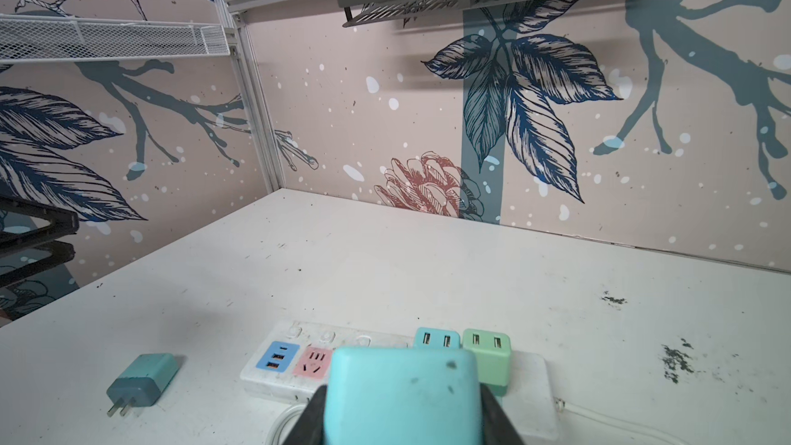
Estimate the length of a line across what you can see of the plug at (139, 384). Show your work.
Actual size ≈ 4.7 cm
Opposite edges: (124, 370), (156, 400)
Size in pixels = √((156 - 124)² + (400 - 370)²) = 44 px
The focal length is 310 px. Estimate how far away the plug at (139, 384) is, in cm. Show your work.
Depth = focal length · actual size / size in pixels = 310 · 4.7 / 44 = 33.1 cm
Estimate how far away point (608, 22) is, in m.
0.44
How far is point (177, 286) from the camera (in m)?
0.50
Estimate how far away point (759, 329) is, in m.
0.34
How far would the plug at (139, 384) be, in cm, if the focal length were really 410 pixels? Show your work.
Depth = focal length · actual size / size in pixels = 410 · 4.7 / 44 = 43.8 cm
